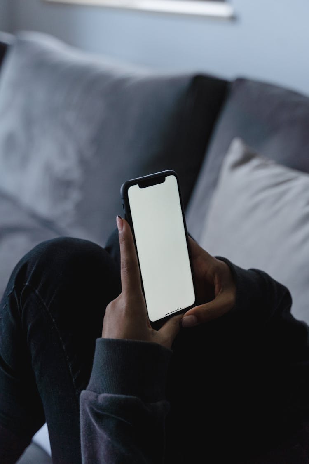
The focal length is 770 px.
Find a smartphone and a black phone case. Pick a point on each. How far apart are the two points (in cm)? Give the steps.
Smartphone: at (160, 243), depth ≈ 80.4 cm
Black phone case: at (128, 218), depth ≈ 76.8 cm
Difference in the image plane ≈ 4.2 cm
Depth difference = 80.4 − 76.8 = 3.6 cm
Distance = √(difference in the image plane² + depth difference²) = √(4.2² + 3.6²) = 5.5 cm
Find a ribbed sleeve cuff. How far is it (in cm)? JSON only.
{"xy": [129, 368], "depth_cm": 67.3}
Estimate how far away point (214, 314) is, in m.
0.766
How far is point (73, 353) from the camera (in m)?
0.764
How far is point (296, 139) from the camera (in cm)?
107.1
